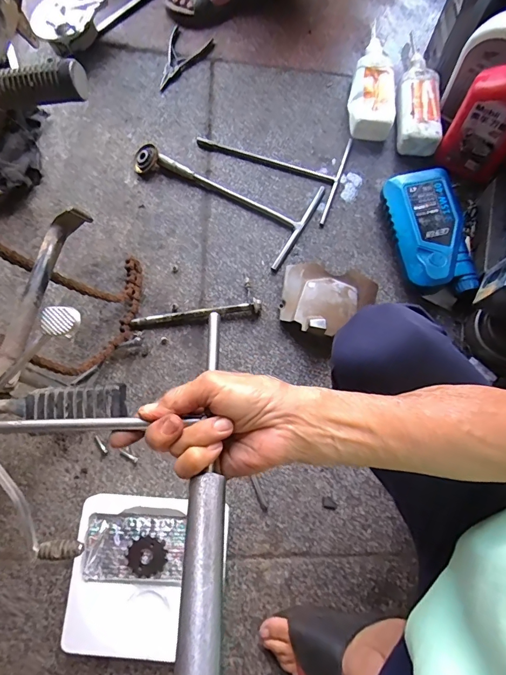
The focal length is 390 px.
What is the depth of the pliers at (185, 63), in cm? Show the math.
Opposite edges: (180, 32), (159, 89)
Real span parallel to the image plane ≈ 12.9 cm
Span in pixels = √((180 − 159)² + (89 − 32)²) = 61 px
Depth = focal length × real span ÷ span in pixels = 390 × 12.9 ÷ 61 = 82.5 cm
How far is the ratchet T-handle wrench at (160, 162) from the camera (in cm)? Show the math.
Opposite edges: (142, 146), (297, 241)
Real span parallel to the image plane ≈ 35.0 cm
Span in pixels = √((297 − 142)² + (241 − 146)²) = 182 px
Depth = focal length × real span ÷ span in pixels = 390 × 35.0 ÷ 182 = 75.0 cm
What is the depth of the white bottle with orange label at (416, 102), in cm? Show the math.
Opposite edges: (411, 32), (411, 156)
Real span parallel to the image plane ≈ 24.7 cm
Span in pixels = 156 − 32 = 124 px
Depth = focal length × real span ÷ span in pixels = 390 × 24.7 ÷ 124 = 77.7 cm
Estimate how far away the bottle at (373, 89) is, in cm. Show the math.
Opposite edges: (374, 21), (373, 141)
Real span parallel to the image plane ≈ 24.5 cm
Span in pixels = √((374 − 373)² + (141 − 21)²) = 120 px
Depth = focal length × real span ÷ span in pixels = 390 × 24.5 ÷ 120 = 79.6 cm
